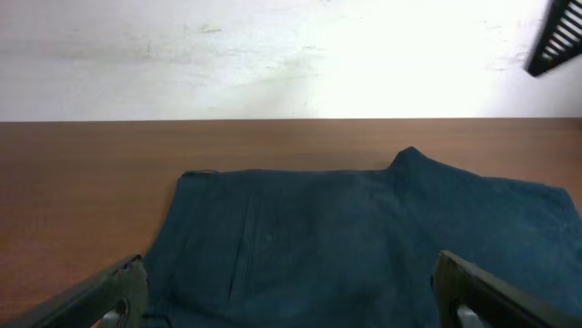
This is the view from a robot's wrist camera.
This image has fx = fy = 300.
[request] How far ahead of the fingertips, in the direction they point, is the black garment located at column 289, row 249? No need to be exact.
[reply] I'd say 7 in.
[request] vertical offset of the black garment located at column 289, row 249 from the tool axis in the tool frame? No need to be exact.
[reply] It's 6 in down in the gripper's frame.
